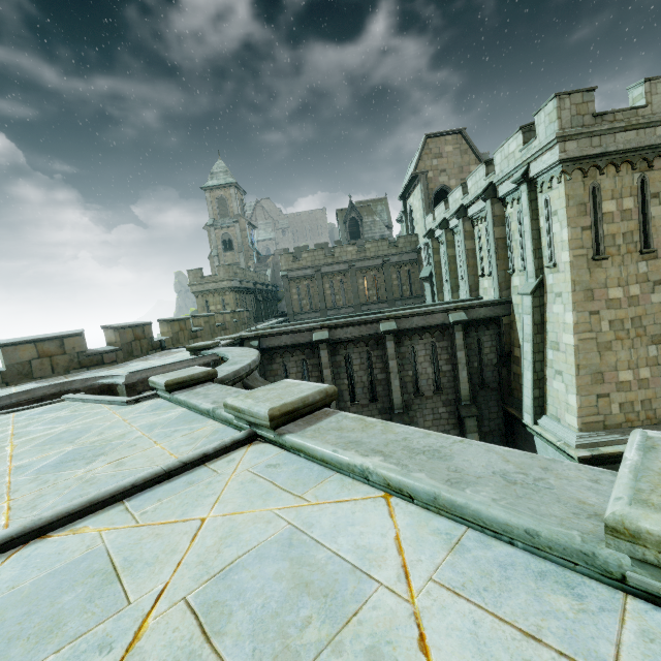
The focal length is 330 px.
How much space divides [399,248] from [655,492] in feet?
101

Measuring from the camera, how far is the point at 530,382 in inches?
531

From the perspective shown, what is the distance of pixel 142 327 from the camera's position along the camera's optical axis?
47.8ft

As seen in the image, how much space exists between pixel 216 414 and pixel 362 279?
28.1 meters

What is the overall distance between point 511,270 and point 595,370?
5534 mm

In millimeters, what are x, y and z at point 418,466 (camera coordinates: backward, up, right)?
(-2215, -910, 592)

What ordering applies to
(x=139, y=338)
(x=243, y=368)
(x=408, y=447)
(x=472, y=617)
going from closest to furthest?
1. (x=472, y=617)
2. (x=408, y=447)
3. (x=243, y=368)
4. (x=139, y=338)

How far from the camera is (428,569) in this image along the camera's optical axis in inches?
62.6

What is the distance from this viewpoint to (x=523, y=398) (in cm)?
1410

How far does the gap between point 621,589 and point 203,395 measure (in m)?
4.89

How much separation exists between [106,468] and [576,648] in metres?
3.76

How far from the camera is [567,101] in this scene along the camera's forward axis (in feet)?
35.0

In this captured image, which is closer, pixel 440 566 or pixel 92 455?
pixel 440 566

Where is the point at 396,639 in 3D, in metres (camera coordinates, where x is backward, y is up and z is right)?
(-1.29, -1.21, 0.26)

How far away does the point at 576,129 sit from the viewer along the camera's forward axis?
34.9 feet

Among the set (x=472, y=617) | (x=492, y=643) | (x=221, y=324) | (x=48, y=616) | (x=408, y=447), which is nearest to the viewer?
(x=492, y=643)

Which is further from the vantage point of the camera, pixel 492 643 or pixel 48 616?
pixel 48 616

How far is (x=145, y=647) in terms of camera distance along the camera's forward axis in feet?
4.62

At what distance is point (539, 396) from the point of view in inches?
529

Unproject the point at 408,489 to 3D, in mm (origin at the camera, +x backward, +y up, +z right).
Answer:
(-2084, -1000, 492)

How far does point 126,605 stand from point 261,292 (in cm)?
4149

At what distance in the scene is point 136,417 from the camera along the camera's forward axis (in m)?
4.95

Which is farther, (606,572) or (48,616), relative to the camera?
(48,616)
